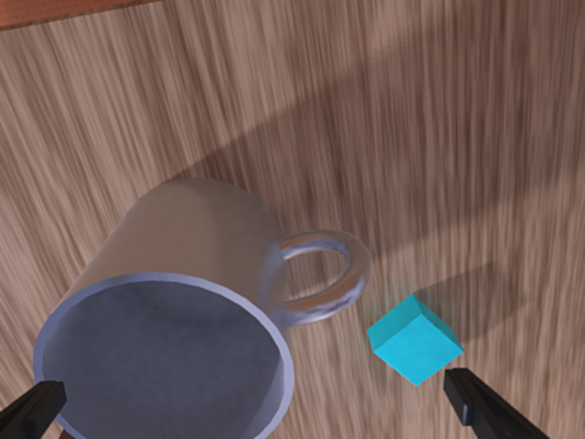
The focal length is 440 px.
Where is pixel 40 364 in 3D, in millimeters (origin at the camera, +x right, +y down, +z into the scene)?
(-83, 48, 145)

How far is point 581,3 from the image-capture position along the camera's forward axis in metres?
0.188

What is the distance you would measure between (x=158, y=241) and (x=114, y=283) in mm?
22

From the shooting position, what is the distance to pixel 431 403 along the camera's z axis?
280 mm

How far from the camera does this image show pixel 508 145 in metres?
0.212

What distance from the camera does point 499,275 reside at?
0.243 meters

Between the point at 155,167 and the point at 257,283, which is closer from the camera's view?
the point at 257,283

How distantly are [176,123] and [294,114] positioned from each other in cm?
5.4

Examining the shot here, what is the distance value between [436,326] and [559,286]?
0.078m

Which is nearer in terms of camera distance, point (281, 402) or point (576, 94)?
point (281, 402)

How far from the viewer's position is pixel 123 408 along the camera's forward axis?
0.591 ft

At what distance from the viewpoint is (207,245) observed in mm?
153

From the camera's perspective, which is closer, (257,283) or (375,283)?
(257,283)

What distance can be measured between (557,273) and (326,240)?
14.1cm

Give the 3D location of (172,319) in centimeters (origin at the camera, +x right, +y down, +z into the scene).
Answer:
(-6.5, 5.4, 24.0)

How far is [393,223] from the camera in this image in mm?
227

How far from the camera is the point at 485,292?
24.7cm

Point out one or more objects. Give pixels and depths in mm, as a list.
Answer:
- mug [184, 331]: 235 mm
- block [414, 340]: 234 mm
